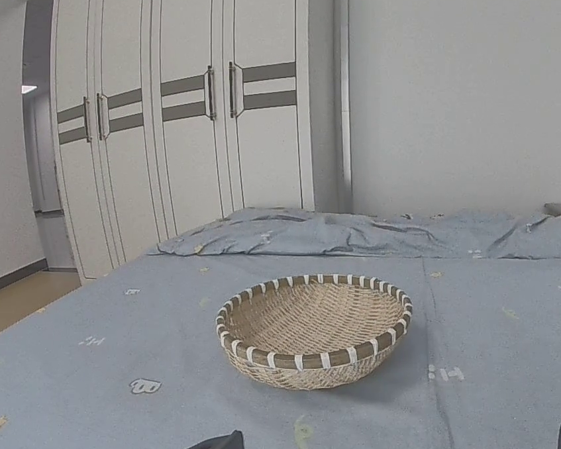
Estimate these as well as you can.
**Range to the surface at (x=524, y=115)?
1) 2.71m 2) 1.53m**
2

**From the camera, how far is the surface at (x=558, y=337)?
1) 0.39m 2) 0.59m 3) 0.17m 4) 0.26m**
1

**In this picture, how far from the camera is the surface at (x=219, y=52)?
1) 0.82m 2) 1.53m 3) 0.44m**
2

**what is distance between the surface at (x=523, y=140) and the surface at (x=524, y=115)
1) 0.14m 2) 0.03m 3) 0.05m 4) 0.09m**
1

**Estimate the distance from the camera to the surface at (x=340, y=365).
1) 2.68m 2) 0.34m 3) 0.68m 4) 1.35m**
2

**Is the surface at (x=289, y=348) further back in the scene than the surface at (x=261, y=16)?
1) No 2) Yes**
1

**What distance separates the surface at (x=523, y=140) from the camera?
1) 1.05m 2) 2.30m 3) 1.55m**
3

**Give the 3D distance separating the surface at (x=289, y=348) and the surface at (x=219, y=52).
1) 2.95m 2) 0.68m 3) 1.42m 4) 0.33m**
3

